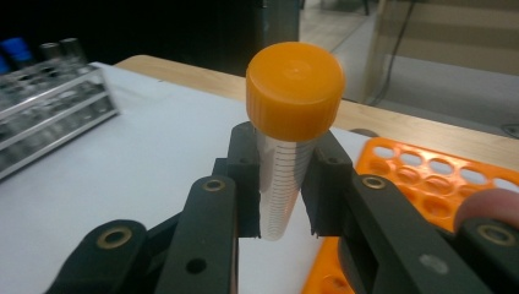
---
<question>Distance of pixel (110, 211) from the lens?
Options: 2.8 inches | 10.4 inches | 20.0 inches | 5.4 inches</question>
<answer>10.4 inches</answer>
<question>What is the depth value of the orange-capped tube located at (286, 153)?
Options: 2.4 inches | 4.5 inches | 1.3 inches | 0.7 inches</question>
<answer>2.4 inches</answer>
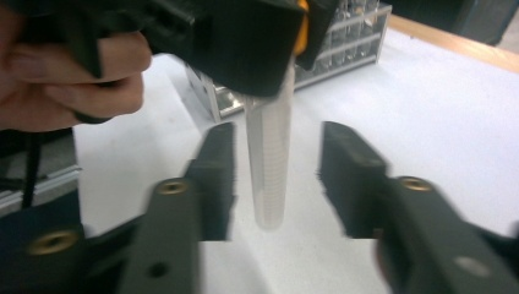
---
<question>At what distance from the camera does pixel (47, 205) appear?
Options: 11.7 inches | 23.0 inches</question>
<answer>11.7 inches</answer>
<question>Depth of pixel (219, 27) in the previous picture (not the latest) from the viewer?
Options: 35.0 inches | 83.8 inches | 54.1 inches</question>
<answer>54.1 inches</answer>
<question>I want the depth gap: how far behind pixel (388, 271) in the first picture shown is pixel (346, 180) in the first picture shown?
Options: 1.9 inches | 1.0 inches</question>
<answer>1.0 inches</answer>
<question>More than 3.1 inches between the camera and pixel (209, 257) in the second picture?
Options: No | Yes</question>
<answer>Yes</answer>
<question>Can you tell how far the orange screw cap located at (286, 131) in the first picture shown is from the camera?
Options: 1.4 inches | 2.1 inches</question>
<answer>2.1 inches</answer>
